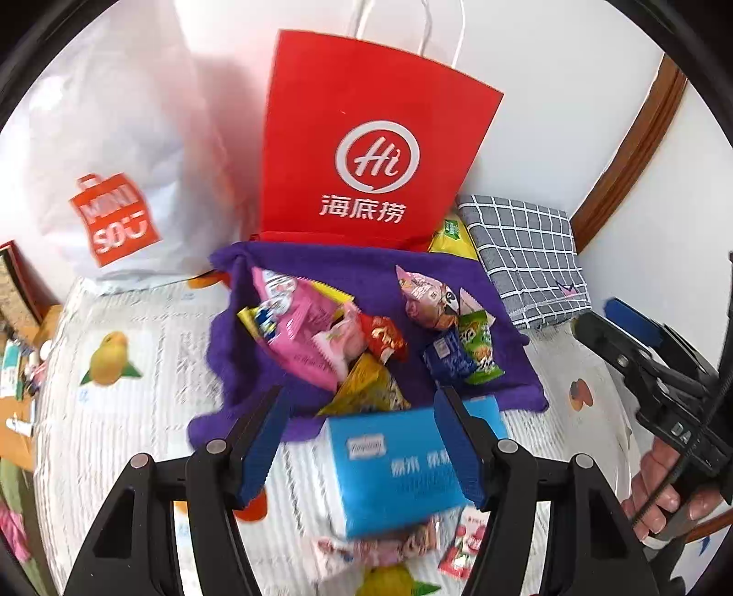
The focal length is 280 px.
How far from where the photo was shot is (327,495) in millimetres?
193

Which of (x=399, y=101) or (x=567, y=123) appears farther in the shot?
(x=567, y=123)

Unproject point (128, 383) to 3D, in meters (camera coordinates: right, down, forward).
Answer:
(-0.228, 0.063, 0.199)

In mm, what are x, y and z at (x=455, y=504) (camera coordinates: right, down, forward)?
(68, 135, 166)

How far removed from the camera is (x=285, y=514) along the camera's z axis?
0.593 feet

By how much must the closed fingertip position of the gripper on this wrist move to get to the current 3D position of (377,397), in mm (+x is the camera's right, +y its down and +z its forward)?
(12, 26, 80)

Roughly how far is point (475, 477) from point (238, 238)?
0.325 metres

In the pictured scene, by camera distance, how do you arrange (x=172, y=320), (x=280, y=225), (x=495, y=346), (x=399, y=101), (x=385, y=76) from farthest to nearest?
(x=495, y=346) → (x=280, y=225) → (x=172, y=320) → (x=399, y=101) → (x=385, y=76)

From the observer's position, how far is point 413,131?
8.84 inches

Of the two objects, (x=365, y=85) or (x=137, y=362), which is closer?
(x=365, y=85)

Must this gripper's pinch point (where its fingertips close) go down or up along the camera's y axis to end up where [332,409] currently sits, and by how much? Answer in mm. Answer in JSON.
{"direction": "down", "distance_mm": 36}

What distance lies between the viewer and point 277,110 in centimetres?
18.3

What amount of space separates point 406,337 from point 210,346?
0.666 ft

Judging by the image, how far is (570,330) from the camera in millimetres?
428

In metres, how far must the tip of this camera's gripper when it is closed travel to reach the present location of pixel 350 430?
0.068

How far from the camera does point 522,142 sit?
0.348 meters

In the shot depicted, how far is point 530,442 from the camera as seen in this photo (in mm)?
271

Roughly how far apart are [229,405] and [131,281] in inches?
8.12

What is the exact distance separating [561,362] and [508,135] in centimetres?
37.5

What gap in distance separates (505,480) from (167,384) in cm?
27.0

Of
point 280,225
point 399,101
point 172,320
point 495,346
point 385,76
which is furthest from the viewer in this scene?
point 495,346

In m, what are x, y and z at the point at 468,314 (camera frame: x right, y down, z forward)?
(0.116, -0.005, 0.293)

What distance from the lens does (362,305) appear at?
324 millimetres

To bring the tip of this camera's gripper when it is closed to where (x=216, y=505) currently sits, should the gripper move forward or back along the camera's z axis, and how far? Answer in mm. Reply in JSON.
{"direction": "back", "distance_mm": 81}

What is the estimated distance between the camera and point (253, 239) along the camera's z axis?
324mm

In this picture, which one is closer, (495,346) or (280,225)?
(280,225)

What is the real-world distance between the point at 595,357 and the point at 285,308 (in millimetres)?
549
